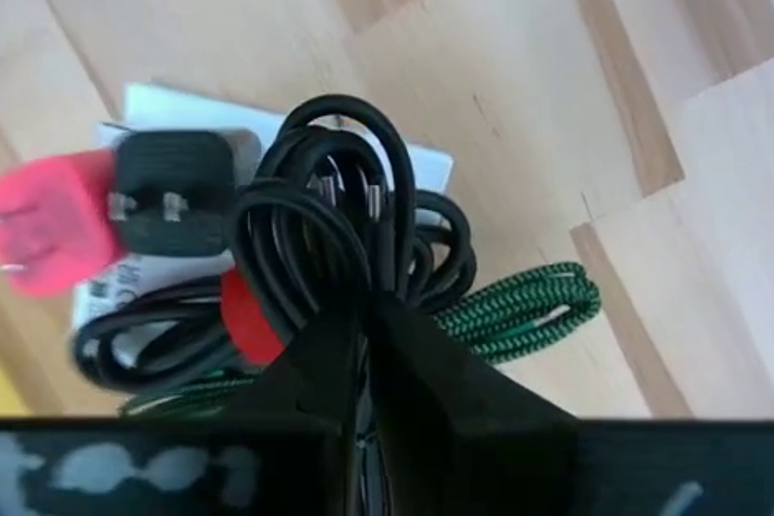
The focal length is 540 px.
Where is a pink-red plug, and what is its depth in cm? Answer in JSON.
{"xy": [52, 242], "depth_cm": 13.9}
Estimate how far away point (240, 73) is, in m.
0.20
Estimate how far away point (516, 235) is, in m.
0.20
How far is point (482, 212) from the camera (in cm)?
19.9
